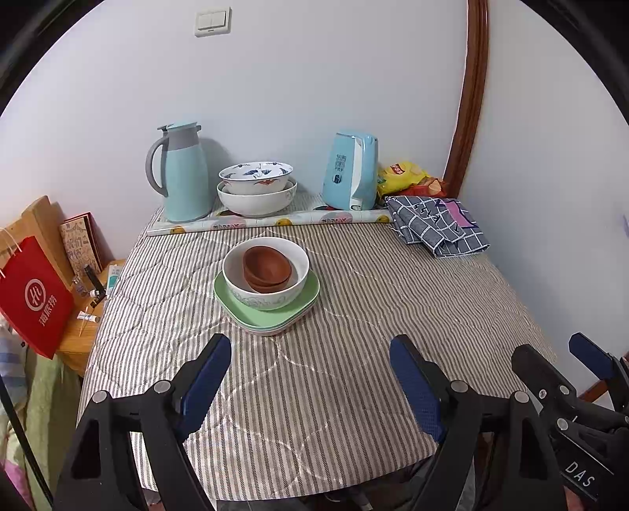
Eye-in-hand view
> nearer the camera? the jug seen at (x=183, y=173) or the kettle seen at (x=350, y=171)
the jug
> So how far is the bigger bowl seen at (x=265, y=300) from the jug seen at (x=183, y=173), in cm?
38.1 cm
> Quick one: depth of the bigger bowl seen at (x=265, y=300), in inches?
11.8 in
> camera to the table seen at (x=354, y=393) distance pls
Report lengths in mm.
277 mm
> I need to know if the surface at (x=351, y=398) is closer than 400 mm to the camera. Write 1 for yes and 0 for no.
1
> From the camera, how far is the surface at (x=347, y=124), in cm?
59.0 cm
